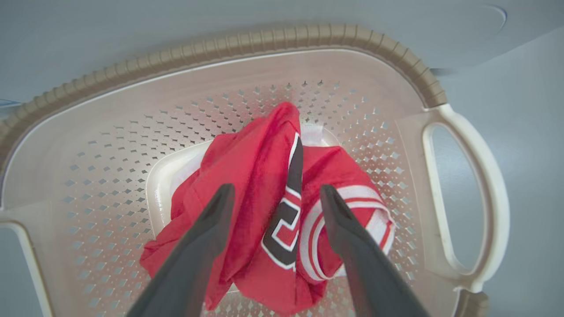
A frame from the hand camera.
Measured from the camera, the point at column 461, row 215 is 328 mm away.
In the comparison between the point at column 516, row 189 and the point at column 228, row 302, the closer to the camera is the point at column 228, row 302.
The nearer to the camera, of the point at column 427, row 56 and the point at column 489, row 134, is the point at column 427, row 56.
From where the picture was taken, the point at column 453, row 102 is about 307 mm away.
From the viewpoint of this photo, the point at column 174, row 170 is 229 mm away.
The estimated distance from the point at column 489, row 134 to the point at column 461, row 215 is 136 mm.
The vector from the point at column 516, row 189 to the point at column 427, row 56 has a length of 324 mm.
